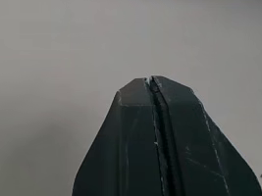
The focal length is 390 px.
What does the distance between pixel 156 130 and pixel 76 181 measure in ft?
0.056

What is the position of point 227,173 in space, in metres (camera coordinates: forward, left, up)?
(0.066, -0.016, -0.012)

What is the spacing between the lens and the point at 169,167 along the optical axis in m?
0.066

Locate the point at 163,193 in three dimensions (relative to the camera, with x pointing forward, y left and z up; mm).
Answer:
(63, -5, -15)

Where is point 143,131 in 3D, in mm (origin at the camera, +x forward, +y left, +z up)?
(71, -2, -6)

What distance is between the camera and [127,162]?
66mm

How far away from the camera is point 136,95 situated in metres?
0.082

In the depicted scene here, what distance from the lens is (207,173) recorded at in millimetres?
65

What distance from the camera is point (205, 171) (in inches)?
2.58

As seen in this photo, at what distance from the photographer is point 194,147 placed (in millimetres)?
69

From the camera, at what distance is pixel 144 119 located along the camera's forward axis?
0.074 metres

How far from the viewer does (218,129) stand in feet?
0.241

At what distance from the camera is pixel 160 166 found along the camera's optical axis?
6.6 cm
